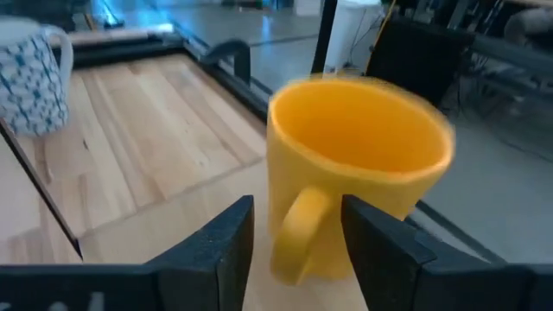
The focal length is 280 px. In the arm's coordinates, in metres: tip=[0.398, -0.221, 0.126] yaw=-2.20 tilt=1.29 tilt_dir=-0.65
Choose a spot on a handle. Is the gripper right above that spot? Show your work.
Handle: at (309, 208)
Where the gripper would land: (302, 204)
Gap right in the image ≈ 0.003 m
Gap up in the image ≈ -0.002 m
Image right, in the arm's axes = (cos(yaw), sin(yaw)) = (cos(-2.20), sin(-2.20)) = (-0.589, -0.808)
Image up, in the arm's axes = (-sin(yaw), cos(yaw)) = (0.808, -0.589)
Move = gap right × image right + gap up × image up = 0.003 × (-0.589, -0.808) + (-0.002) × (0.808, -0.589) = (-0.003, -0.001) m
Target = tip + move = (0.398, -0.221) + (-0.003, -0.001) = (0.395, -0.222) m
Distance to move = √((-0.003)² + (-0.001)²) = 0.003 m
Lined up (within 0.02 m)? 0.003 < 0.02, so yes
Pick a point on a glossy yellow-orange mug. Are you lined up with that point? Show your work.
Glossy yellow-orange mug: at (375, 151)
Where the gripper would land: (302, 204)
Gap right in the image ≈ 0.054 m
Gap up in the image ≈ 0.067 m
Image right, in the arm's axes = (cos(yaw), sin(yaw)) = (cos(-2.20), sin(-2.20)) = (-0.589, -0.808)
Image up, in the arm's axes = (-sin(yaw), cos(yaw)) = (0.808, -0.589)
Move = gap right × image right + gap up × image up = 0.054 × (-0.589, -0.808) + 0.067 × (0.808, -0.589) = (0.022, -0.083) m
Target = tip + move = (0.398, -0.221) + (0.022, -0.083) = (0.420, -0.304) m
Distance to move = √(0.022² + (-0.083)²) = 0.086 m
Lined up (within 0.02 m)? 0.086 ≥ 0.02, so no
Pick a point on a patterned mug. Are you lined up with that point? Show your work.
Patterned mug: at (33, 79)
Where the gripper would land: (302, 204)
Gap right in the image ≈ -0.258 m
Gap up in the image ≈ 0.198 m
Image right, in the arm's axes = (cos(yaw), sin(yaw)) = (cos(-2.20), sin(-2.20)) = (-0.589, -0.808)
Image up, in the arm's axes = (-sin(yaw), cos(yaw)) = (0.808, -0.589)
Move = gap right × image right + gap up × image up = -0.258 × (-0.589, -0.808) + 0.198 × (0.808, -0.589) = (0.312, 0.092) m
Target = tip + move = (0.398, -0.221) + (0.312, 0.092) = (0.710, -0.129) m
Distance to move = √(0.312² + 0.092²) = 0.325 m
Lined up (within 0.02 m)? 0.325 ≥ 0.02, so no
